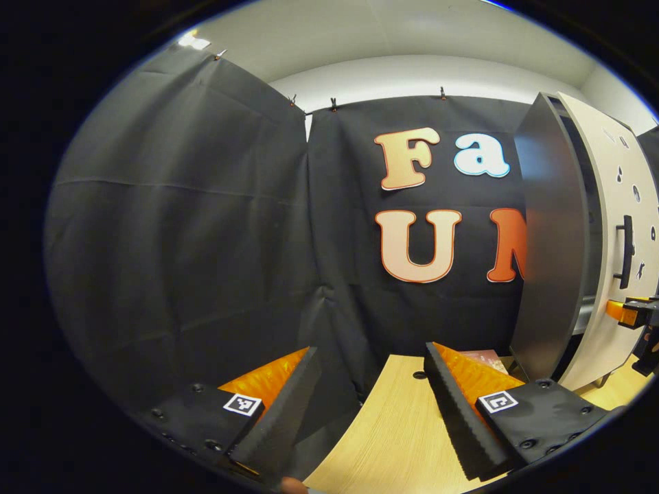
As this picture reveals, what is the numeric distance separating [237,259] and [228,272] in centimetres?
5.2

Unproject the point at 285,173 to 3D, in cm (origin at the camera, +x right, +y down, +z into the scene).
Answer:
(-17.4, -31.4, 78.2)

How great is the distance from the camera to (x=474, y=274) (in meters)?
0.663

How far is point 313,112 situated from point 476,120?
818 mm

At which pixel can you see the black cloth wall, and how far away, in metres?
(206, 240), 0.485 metres

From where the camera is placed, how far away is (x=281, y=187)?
0.753m

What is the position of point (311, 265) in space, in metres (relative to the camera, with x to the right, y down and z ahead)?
(-0.070, 0.081, 0.861)

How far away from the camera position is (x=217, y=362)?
438 mm

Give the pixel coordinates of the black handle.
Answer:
(627,250)

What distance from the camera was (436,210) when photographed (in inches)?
29.08

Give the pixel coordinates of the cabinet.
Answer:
(549, 240)

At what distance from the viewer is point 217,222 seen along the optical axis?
1.704 feet

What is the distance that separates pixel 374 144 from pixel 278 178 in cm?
45.7

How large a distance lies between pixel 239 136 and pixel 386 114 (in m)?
0.681

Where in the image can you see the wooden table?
(398, 425)

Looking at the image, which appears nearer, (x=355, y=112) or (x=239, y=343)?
(x=239, y=343)

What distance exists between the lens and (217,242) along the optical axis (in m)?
0.512

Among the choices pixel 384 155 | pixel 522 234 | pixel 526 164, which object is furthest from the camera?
pixel 384 155

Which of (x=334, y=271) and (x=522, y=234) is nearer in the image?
(x=522, y=234)

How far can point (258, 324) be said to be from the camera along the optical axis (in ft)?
1.923

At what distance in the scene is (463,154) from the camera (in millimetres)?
691
